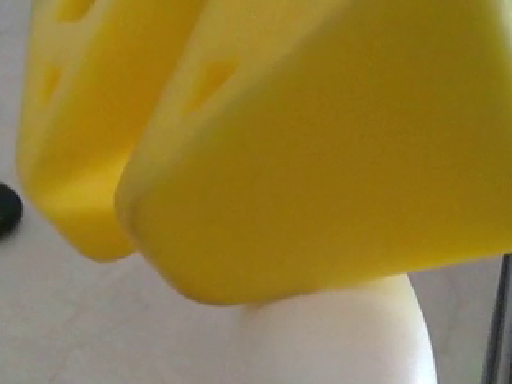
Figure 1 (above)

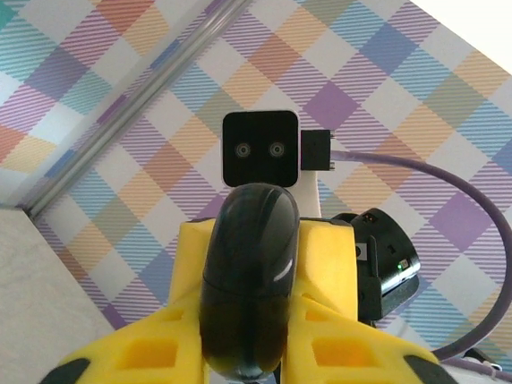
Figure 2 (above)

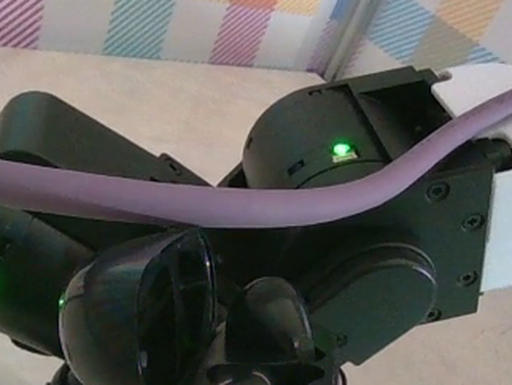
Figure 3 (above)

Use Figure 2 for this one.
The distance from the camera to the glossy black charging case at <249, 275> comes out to 7.1 cm.
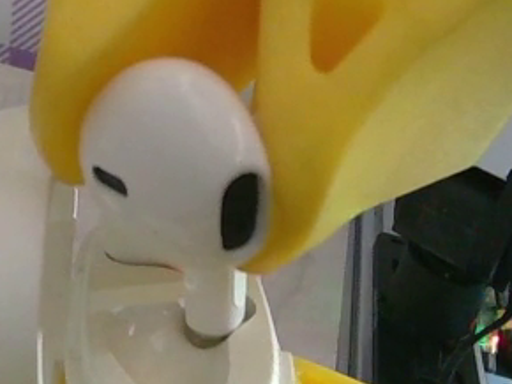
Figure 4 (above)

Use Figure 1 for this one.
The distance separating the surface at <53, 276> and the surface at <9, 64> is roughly 26.4 cm.
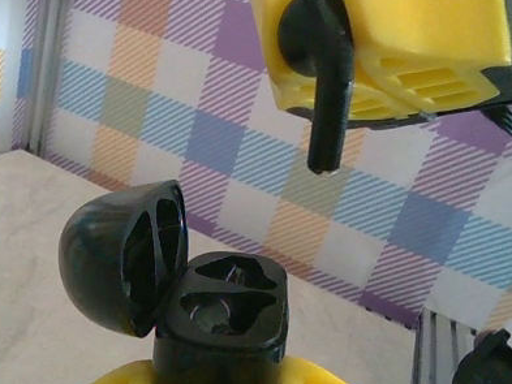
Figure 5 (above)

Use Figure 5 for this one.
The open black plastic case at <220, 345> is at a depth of 7.0 cm.
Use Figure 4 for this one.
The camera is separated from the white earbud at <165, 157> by 4.6 cm.
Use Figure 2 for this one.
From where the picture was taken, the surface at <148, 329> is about 7.1 cm away.
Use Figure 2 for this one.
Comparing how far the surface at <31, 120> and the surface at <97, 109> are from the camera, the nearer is the surface at <31, 120>.
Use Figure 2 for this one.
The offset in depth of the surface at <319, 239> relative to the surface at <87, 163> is -71.9 cm.
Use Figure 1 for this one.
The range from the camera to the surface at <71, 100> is 7.2 cm.
